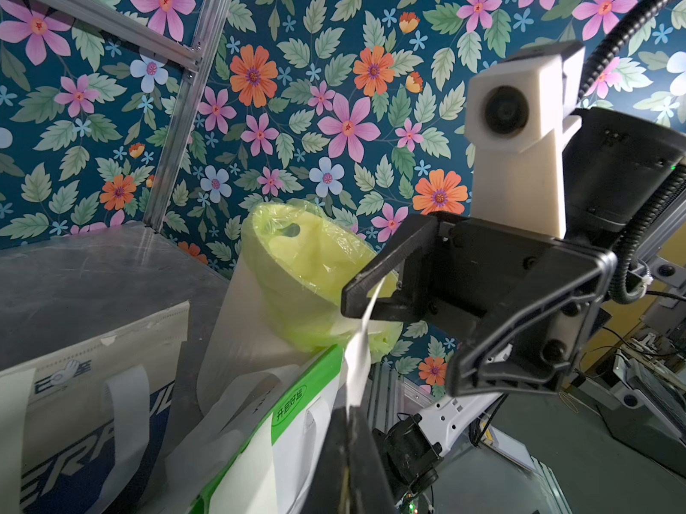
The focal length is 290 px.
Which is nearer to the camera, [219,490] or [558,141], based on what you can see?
[558,141]

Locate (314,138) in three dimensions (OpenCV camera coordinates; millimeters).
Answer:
(-67, -259, 674)

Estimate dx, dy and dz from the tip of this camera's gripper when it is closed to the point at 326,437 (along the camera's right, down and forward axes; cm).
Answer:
(-0.8, -0.8, -2.2)

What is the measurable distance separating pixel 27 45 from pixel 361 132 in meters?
0.536

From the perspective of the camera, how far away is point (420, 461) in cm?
42.6

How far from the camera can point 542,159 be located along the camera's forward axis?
0.441 feet

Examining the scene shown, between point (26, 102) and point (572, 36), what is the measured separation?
36.29 inches

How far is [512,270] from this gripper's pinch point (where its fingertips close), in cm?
10.7

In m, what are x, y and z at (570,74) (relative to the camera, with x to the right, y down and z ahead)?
(0.099, -0.074, 0.122)

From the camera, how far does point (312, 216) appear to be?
0.534 m

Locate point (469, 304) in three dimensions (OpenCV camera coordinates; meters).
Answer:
(0.075, 0.026, 0.167)

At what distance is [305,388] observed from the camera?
27.8cm

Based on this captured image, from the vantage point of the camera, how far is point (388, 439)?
1.522 ft

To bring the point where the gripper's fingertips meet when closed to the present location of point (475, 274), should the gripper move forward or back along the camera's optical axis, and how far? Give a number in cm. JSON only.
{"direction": "forward", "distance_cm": 6.6}

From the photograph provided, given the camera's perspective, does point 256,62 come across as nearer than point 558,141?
No

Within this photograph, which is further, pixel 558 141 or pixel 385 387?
pixel 385 387

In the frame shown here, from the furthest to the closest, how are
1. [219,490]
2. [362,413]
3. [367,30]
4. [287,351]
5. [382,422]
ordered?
[382,422]
[367,30]
[287,351]
[219,490]
[362,413]

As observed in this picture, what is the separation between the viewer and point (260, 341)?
1.199 feet

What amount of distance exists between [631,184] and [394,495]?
180 millimetres

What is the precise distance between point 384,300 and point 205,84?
0.739 meters

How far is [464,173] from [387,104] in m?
0.220

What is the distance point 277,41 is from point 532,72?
67.4 centimetres

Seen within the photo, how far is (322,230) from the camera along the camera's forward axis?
54.9 centimetres

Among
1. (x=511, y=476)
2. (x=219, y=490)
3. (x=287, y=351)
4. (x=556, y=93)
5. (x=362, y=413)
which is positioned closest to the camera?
(x=362, y=413)

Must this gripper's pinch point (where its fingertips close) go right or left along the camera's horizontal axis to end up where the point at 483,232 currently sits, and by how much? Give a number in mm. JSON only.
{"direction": "right", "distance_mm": 73}

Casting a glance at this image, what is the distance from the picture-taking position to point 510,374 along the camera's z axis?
0.127 meters

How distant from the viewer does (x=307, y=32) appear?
615mm
